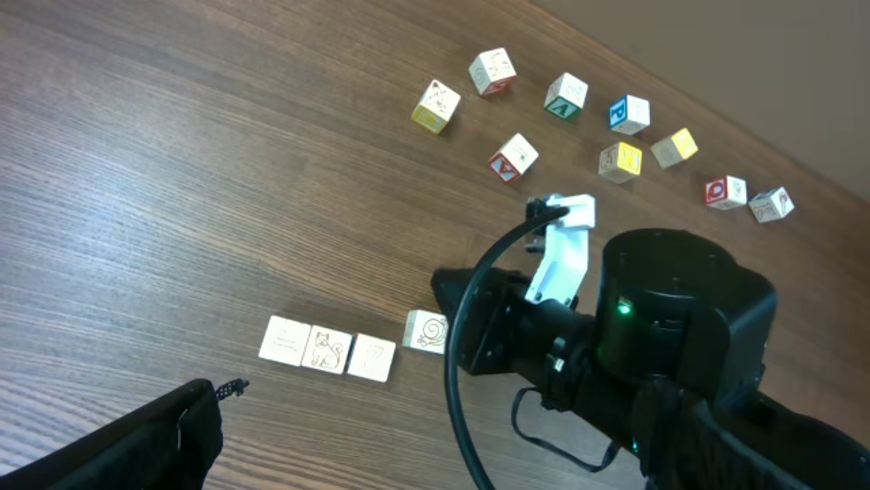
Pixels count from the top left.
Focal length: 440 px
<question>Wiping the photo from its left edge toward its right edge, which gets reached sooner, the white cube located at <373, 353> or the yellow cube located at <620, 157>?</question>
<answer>the white cube</answer>
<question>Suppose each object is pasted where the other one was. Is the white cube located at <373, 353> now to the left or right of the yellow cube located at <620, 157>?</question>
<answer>right</answer>
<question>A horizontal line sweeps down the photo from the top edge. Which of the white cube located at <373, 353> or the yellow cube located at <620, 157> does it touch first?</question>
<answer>the yellow cube</answer>
